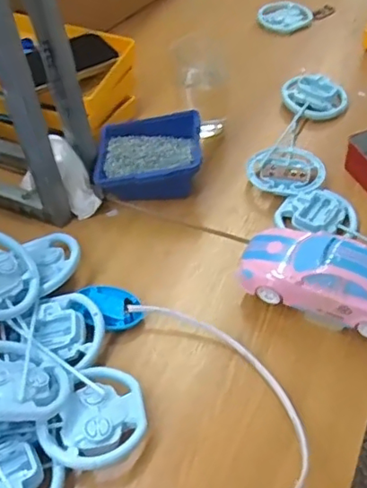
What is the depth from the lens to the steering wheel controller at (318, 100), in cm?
84.3
